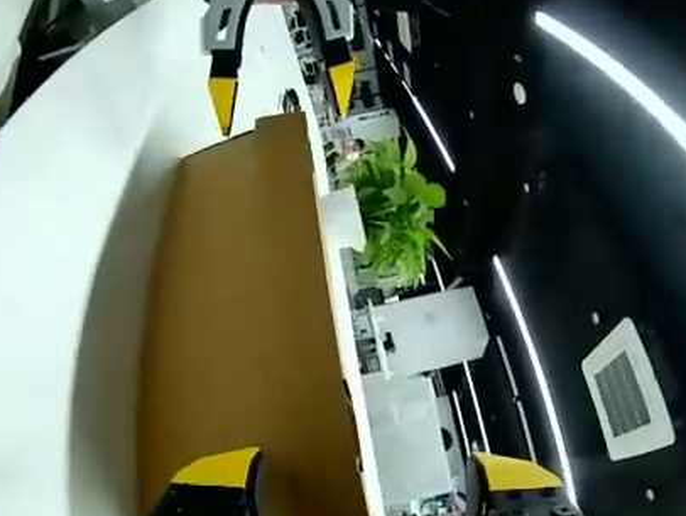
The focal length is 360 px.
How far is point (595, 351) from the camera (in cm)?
235.2
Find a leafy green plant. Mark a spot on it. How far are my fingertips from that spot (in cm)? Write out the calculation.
Where the fingertips would meet: at (383, 440), depth ≈ 12.8 cm
Leafy green plant: at (399, 200), depth ≈ 78.5 cm
Ahead = object depth − fingertip depth = 78.5 − 12.8 = 65.7 cm
Right of the fingertips ≈ 9.2 cm
Down from the fingertips ≈ -27.0 cm
Straight-line distance = √(ahead² + right² + down²) = √(65.7² + 9.2² + (-27.0)²) = 71.6 cm
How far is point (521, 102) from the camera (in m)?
2.803
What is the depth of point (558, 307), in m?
3.128
